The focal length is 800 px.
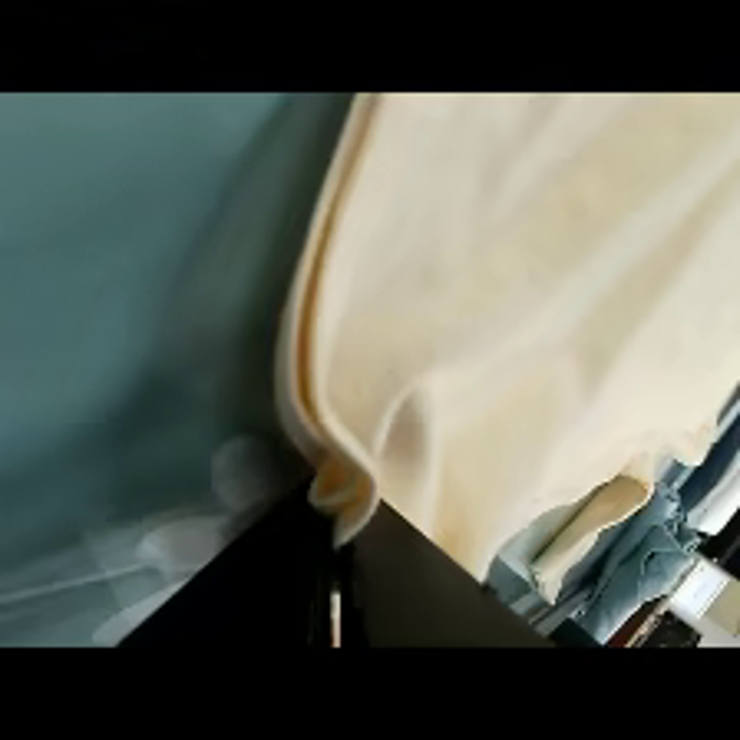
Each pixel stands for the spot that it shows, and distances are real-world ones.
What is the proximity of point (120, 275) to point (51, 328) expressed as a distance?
11mm

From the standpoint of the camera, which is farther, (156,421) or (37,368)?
(156,421)

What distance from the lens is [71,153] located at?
9.1cm

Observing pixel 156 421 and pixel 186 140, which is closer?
pixel 186 140

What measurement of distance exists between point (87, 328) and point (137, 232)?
0.048 feet

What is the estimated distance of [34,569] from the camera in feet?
0.409

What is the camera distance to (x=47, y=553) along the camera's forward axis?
124 millimetres

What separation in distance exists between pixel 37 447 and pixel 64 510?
0.048 feet

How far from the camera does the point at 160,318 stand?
114 mm

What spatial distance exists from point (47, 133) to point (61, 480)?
53 mm

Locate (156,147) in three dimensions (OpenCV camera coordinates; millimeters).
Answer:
(-23, -29, 98)

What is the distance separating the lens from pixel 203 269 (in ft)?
0.376

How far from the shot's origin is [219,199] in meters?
0.110

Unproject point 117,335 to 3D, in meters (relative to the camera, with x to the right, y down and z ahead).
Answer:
(-0.032, -0.007, 0.110)

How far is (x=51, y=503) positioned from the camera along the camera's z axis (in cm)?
11.9

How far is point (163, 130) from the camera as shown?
3.84 inches

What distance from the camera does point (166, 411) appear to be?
0.412 feet

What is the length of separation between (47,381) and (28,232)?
0.022 metres

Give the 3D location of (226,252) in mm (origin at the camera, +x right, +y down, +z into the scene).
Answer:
(-17, -19, 116)

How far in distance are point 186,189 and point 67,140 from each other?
18 millimetres
